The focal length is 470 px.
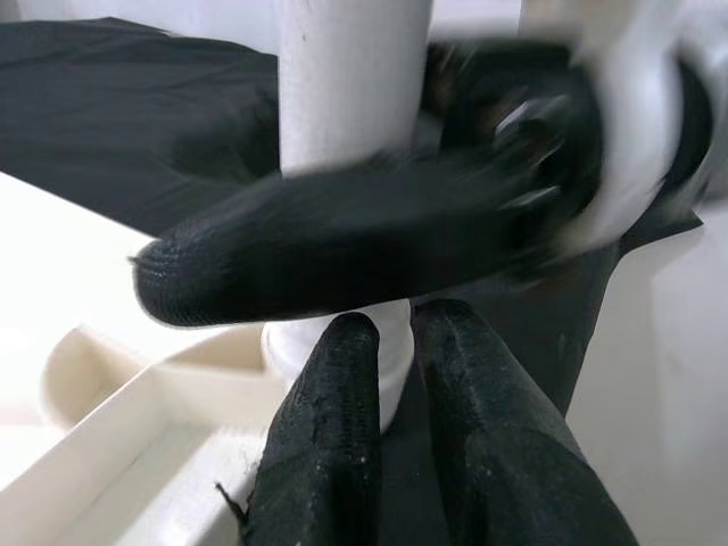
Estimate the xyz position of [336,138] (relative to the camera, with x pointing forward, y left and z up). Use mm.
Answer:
(105, 8, 31)

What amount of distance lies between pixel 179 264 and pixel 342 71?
0.178 feet

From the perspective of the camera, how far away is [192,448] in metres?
0.176

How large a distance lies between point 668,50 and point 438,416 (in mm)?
97

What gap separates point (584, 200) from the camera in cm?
10.9

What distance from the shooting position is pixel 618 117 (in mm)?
105

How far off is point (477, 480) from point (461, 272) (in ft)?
0.131

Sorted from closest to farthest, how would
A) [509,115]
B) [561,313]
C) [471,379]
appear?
[471,379] → [509,115] → [561,313]

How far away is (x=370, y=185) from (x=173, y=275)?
0.036m

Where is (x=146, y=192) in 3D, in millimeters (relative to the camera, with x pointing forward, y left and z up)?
(364, 179, 63)

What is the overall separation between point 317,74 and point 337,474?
8.1 cm

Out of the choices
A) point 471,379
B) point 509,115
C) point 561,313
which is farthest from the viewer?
point 561,313

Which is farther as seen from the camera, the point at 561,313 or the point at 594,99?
the point at 561,313

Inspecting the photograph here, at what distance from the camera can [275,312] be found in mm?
81

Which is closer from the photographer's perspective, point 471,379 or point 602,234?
point 471,379

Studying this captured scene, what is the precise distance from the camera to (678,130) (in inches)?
4.27

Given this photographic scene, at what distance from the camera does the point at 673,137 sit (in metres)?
0.108

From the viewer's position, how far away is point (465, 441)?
0.061m

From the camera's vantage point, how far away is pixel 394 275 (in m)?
0.083

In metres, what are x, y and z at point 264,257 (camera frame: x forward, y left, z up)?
(0.074, 0.017, 0.002)

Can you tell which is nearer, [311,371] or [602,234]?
[311,371]

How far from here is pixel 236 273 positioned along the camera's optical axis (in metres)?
0.074
